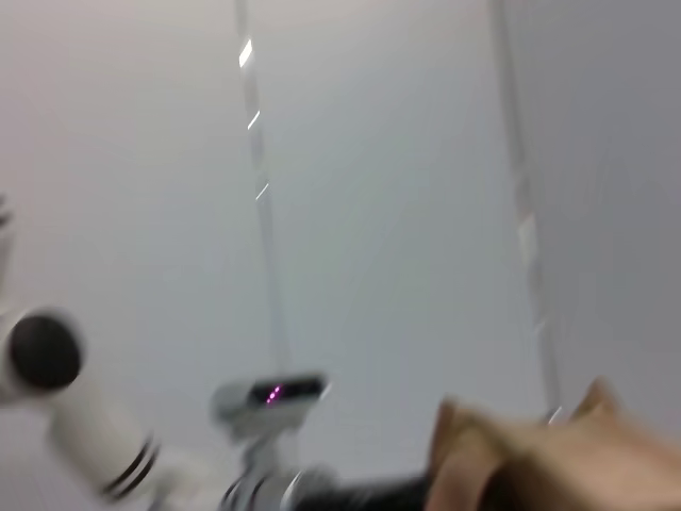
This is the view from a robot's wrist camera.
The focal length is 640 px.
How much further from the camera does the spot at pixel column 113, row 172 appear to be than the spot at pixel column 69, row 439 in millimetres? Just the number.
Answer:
370
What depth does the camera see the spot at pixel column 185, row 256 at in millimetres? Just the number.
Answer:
895
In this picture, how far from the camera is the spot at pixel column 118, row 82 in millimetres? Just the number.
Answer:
890
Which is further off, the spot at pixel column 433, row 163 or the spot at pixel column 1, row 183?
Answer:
spot at pixel column 433, row 163
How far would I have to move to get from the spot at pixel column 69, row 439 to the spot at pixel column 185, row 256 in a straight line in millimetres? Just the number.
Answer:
412
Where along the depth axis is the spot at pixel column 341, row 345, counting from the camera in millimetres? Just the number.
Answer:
942
